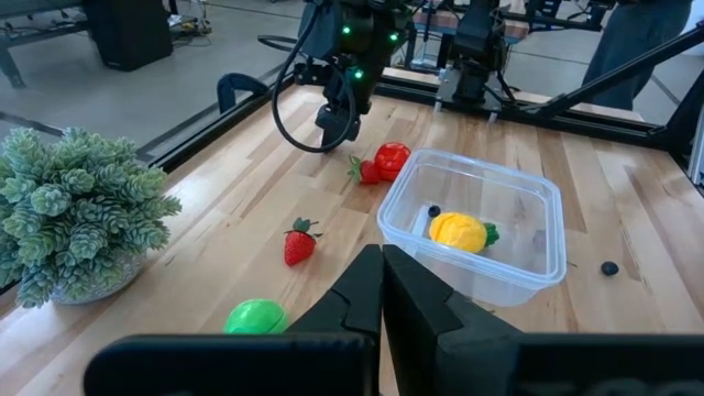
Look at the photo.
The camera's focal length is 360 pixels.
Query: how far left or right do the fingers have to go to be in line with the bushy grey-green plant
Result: Left 20.8 cm
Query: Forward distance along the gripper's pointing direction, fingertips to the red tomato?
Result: 38.2 cm
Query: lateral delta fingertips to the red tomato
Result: Right 4.2 cm
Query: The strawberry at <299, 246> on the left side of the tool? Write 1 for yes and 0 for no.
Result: 1
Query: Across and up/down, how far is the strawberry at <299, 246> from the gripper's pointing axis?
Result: Left 6.7 cm, down 11.3 cm
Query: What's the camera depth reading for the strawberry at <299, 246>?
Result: 36.5 cm
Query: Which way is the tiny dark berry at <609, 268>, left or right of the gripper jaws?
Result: Right
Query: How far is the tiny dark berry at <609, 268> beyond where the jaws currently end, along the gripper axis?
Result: 24.1 cm
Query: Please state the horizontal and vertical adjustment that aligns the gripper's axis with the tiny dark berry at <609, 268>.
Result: Right 26.7 cm, down 14.5 cm
